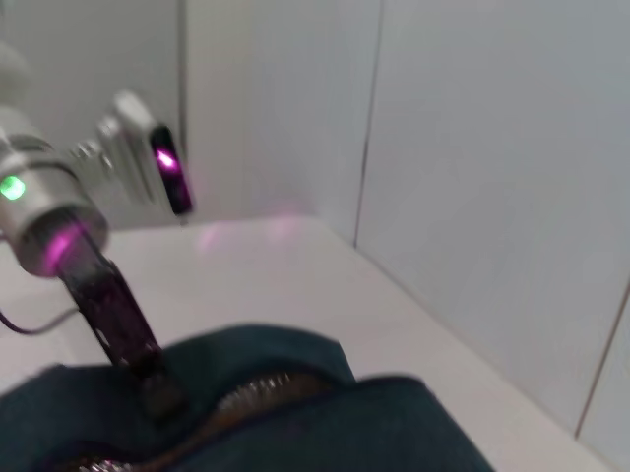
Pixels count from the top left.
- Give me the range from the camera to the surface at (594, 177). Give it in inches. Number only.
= 18.4
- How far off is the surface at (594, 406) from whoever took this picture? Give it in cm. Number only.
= 49.5
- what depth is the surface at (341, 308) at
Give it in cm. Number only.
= 68.6
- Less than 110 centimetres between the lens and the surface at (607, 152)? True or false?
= True.
